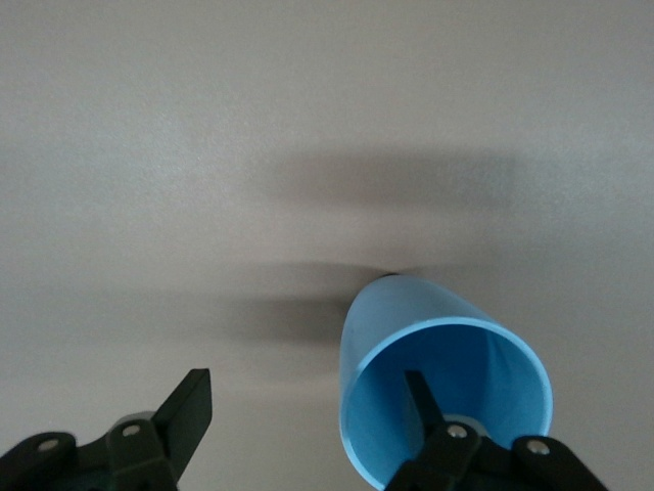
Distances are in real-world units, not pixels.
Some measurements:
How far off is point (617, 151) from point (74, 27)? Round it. 0.30 metres
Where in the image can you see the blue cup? (445, 384)
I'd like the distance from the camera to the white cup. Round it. can't see any white cup
